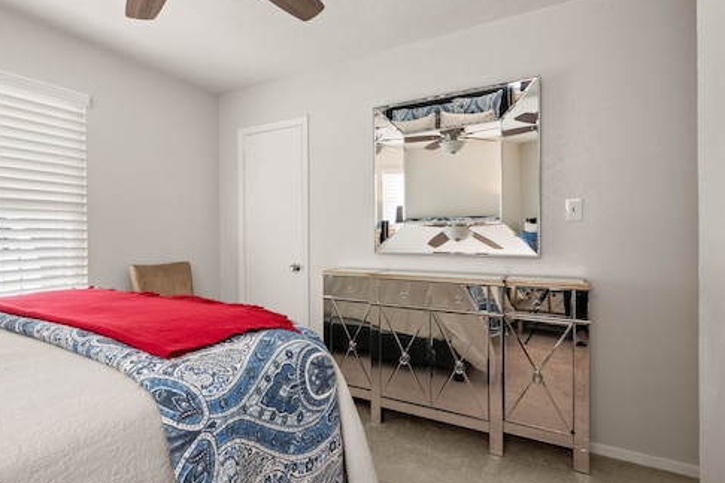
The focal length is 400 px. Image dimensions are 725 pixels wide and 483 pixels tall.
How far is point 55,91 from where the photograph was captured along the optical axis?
2430mm

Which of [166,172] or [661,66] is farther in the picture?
[166,172]

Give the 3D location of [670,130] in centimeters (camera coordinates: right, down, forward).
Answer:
(157, -58, 221)

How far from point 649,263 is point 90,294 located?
2906 mm

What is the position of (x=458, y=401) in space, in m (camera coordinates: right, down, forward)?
(0.54, 0.93, 2.39)

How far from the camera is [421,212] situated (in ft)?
9.29

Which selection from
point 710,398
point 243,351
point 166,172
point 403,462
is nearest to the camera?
point 710,398

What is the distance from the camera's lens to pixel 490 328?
2.30 metres

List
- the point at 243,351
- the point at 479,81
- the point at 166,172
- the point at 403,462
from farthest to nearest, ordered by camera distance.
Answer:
the point at 166,172 → the point at 479,81 → the point at 403,462 → the point at 243,351

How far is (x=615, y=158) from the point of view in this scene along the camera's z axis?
2329 mm

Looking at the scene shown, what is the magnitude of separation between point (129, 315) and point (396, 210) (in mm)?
1922

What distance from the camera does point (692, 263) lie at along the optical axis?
2.19 metres

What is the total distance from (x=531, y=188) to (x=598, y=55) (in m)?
0.79

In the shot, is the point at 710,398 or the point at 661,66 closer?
the point at 710,398

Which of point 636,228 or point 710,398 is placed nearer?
point 710,398

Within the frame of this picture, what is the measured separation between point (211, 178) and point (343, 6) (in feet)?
6.62

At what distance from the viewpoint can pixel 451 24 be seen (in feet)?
8.54

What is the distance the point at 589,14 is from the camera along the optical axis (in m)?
2.36

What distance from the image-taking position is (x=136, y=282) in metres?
2.86

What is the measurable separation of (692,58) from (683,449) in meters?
1.97

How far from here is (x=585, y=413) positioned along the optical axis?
7.05 ft

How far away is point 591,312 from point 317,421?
6.08 ft

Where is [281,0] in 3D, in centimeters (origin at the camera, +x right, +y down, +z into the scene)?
(-35, -102, 166)
